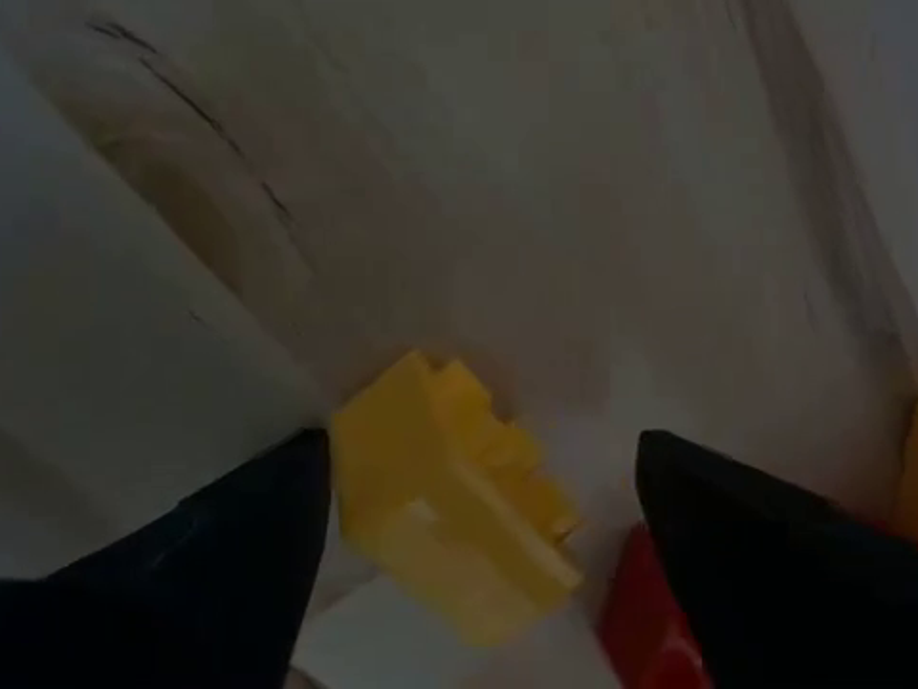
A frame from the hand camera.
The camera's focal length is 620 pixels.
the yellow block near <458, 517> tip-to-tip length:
4.5 cm.
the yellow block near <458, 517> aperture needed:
3.1 cm.
